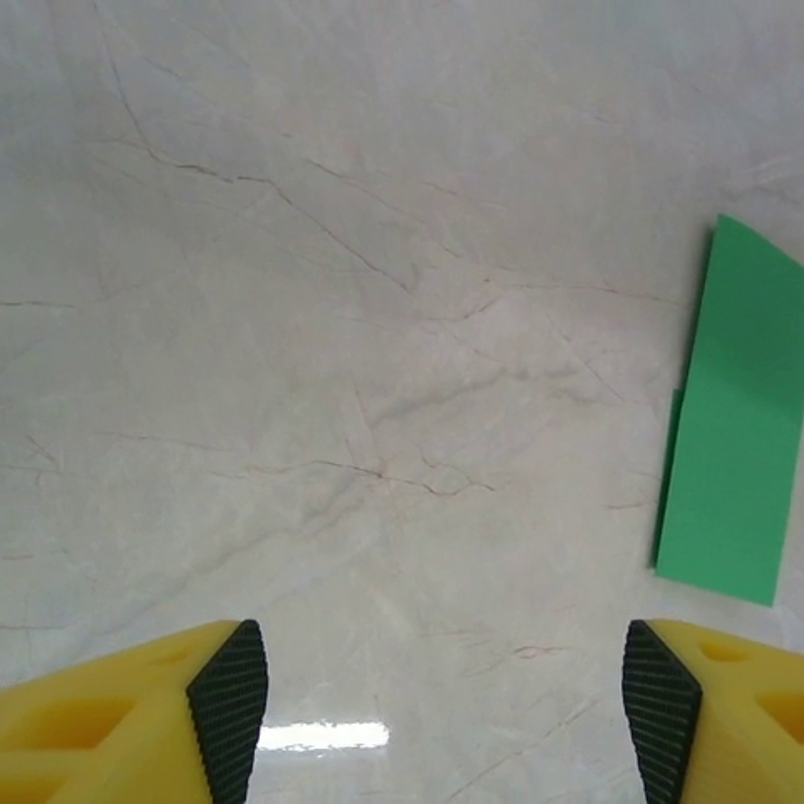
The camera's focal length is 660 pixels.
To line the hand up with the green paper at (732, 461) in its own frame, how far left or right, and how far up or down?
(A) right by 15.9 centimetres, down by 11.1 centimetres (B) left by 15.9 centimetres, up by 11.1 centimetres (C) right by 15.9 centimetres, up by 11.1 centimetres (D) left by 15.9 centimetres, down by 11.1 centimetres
(A)
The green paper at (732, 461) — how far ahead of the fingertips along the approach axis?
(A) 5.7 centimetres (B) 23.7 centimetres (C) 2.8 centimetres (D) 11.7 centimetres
(B)
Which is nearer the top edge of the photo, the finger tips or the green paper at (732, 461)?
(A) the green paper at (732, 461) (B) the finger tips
(A)
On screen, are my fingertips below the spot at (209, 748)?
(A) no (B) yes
(A)
